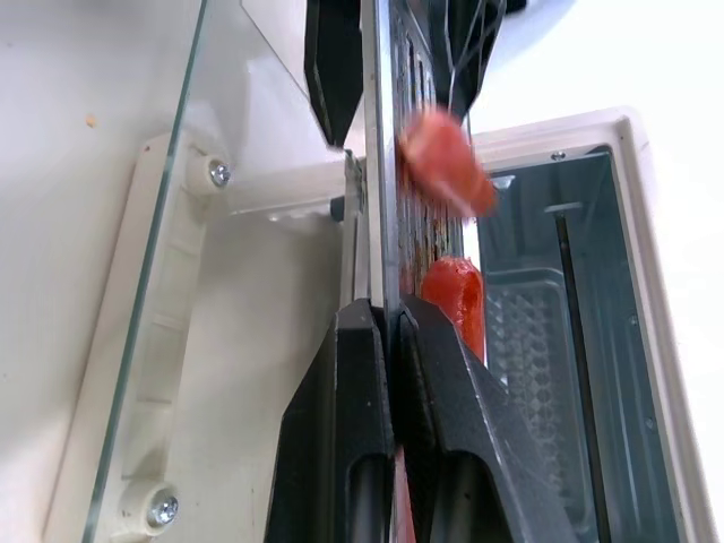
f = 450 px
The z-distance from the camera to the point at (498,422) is 0.061 metres.
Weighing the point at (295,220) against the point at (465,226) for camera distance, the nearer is the point at (465,226).
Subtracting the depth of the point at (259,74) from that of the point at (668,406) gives -0.085 metres.
